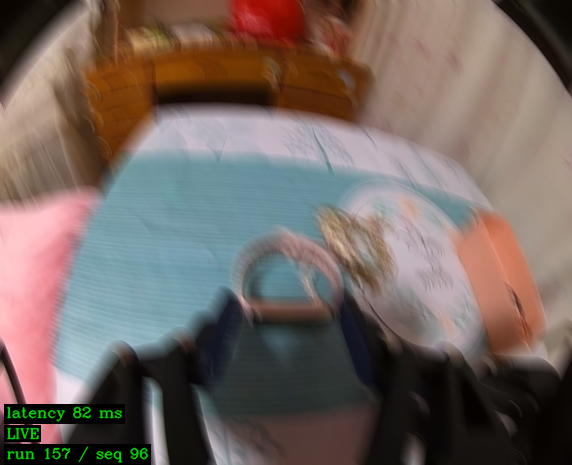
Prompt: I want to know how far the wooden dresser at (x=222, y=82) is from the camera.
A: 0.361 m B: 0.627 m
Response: B

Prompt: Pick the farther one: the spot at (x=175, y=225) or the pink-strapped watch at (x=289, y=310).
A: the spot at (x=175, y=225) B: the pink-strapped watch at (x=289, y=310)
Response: A

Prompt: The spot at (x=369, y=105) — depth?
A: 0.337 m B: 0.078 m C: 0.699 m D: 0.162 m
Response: C

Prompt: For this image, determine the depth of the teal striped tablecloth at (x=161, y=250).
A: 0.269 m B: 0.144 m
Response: B

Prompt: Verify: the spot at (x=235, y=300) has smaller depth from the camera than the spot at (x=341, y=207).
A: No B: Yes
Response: B

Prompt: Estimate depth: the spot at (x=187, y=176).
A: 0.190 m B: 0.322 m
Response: A

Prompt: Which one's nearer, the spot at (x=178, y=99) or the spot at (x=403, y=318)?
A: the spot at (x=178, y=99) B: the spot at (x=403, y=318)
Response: B

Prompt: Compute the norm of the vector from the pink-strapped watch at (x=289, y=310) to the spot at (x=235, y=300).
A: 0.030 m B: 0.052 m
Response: A

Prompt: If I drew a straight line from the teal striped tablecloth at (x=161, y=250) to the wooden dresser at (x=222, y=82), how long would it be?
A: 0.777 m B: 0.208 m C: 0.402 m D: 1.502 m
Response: A

